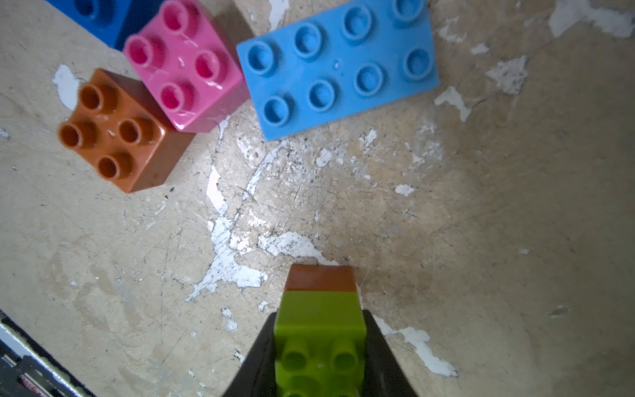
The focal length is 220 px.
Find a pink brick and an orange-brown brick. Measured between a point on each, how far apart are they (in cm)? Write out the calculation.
Pink brick: pixel (186, 65), depth: about 7.9 cm
Orange-brown brick: pixel (320, 278), depth: about 10.3 cm
Gap in the image plane: about 9.2 cm
Depth gap = 10.3 - 7.9 = 2.4 cm
Distance = sqrt(gap in the image plane^2 + depth gap^2) = sqrt(9.2^2 + 2.4^2) = 9.5 cm
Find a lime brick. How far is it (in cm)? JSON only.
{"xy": [319, 335], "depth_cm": 7.7}
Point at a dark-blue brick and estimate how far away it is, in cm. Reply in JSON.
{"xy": [99, 18], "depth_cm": 7.5}
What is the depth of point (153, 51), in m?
0.075
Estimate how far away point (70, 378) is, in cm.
14.0
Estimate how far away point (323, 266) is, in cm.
11.2
